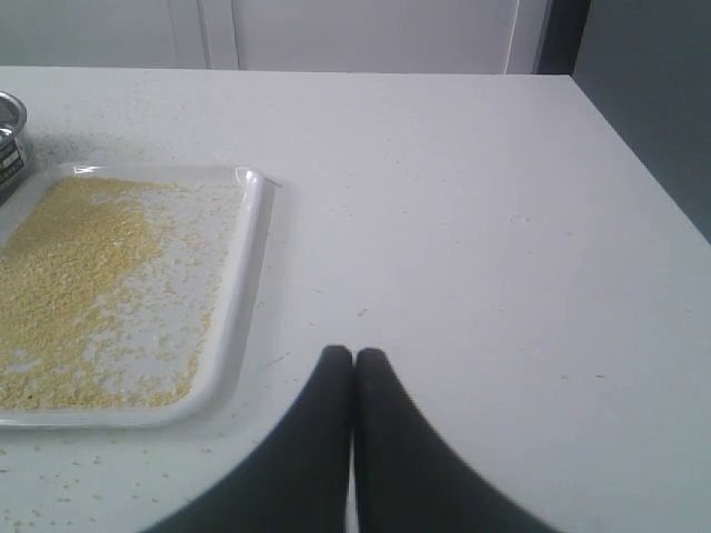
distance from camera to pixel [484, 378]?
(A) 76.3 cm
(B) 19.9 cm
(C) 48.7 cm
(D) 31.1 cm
D
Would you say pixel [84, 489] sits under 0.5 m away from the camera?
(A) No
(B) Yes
B
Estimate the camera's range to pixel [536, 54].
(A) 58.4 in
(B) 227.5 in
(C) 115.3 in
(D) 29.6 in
D
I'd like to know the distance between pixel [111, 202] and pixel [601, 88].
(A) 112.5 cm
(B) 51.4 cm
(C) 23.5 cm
B
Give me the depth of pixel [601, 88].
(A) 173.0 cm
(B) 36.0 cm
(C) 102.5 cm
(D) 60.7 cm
D
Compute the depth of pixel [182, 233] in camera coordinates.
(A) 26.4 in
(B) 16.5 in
B
